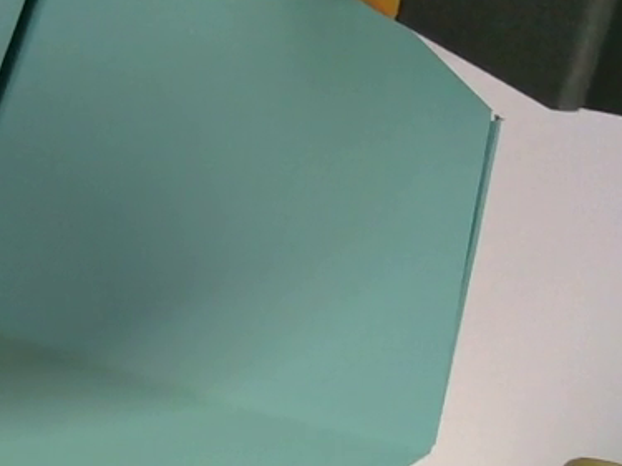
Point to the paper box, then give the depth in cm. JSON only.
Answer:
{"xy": [194, 188], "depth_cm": 13.0}

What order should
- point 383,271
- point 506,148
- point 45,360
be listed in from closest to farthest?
point 45,360 < point 383,271 < point 506,148

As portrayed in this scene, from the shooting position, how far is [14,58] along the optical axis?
0.10 meters

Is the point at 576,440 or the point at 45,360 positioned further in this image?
the point at 576,440

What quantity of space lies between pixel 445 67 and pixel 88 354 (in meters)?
0.12

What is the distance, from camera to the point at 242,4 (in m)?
0.14

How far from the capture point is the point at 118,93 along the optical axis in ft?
0.38

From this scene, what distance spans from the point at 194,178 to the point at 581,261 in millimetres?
288

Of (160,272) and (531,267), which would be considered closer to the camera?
(160,272)

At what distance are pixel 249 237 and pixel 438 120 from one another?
7.3cm

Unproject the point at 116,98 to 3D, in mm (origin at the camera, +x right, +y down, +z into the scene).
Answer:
(-36, -25, 116)

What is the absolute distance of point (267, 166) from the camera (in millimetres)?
143

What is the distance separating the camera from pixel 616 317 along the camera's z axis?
1.326ft

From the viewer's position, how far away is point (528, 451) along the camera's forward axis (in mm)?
326

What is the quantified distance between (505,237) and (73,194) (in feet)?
0.76

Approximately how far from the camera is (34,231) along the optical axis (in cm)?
10.5

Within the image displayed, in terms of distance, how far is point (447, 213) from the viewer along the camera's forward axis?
0.616 feet

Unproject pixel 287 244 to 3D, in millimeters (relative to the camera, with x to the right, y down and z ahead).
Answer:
(-6, 3, 147)
